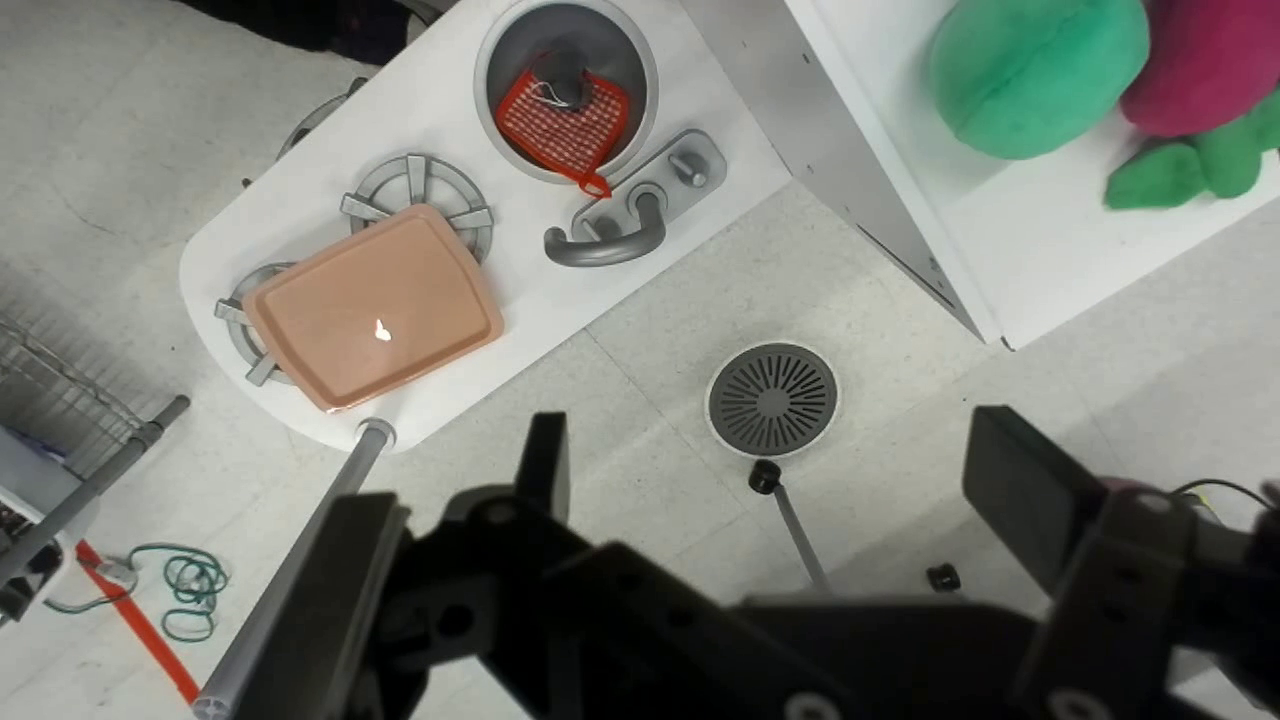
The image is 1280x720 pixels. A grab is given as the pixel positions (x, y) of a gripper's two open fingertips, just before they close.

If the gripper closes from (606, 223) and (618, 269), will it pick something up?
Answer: Yes

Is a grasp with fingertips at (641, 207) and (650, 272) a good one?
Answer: Yes

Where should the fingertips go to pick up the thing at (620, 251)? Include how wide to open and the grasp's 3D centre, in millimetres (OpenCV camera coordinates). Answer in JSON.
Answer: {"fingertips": [[602, 223], [609, 272]], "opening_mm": 38, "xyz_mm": [-25, -87, 569]}

